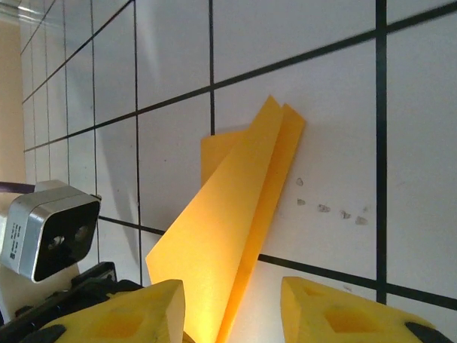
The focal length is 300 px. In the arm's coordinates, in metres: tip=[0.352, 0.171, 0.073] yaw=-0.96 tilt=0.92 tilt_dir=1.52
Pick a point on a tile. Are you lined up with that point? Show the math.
Tile: pixel (426, 54)
Where the gripper would land if lowered straight down: (327, 262)
Offset right in the image ≈ 0.043 m
Offset up in the image ≈ 0.079 m
Image right, in the arm's axes = (cos(yaw), sin(yaw)) = (cos(-0.96), sin(-0.96)) = (0.574, -0.819)
Image up, in the arm's axes = (-sin(yaw), cos(yaw)) = (0.819, 0.574)
Move = offset right · image right + offset up · image up = 0.043 · (0.574, -0.819) + 0.079 · (0.819, 0.574) = (0.089, 0.010) m
Target = tip + move = (0.352, 0.171) + (0.089, 0.010) = (0.441, 0.181) m
Length of the move = √(0.089² + 0.010²) = 0.090 m
Lined up (within 0.02 m)? 0.090 ≥ 0.02, so no
